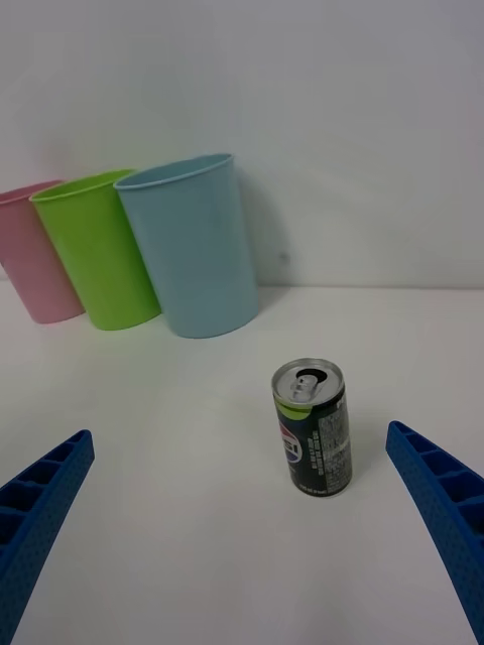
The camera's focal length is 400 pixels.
camera to the aluminum can at pixel (313, 428) distance pls
(Unit: millimetres) No need to be exact.
275mm.
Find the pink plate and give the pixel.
This photo doesn't show any pink plate.
